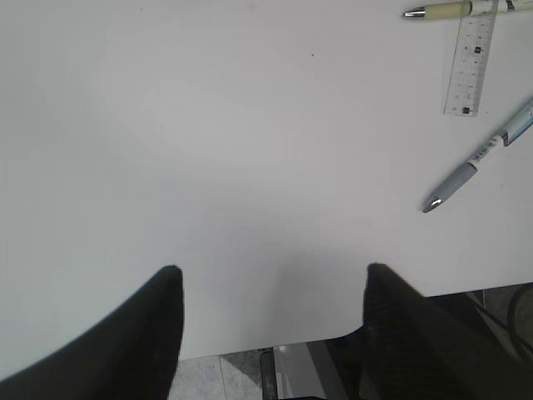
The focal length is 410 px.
**Question:** Distance the end effector must still advance to come level with the ruler?
A. 27.4 centimetres
B. 49.3 centimetres
**Answer:** A.

**Question:** Is the ruler right of the gripper or left of it?
A. left
B. right
**Answer:** B.

**Question:** How far does the hand have to reach forward to get level with the grey pen located at (x=522, y=121)?
A. 12.3 centimetres
B. 24.8 centimetres
C. 49.7 centimetres
**Answer:** B.

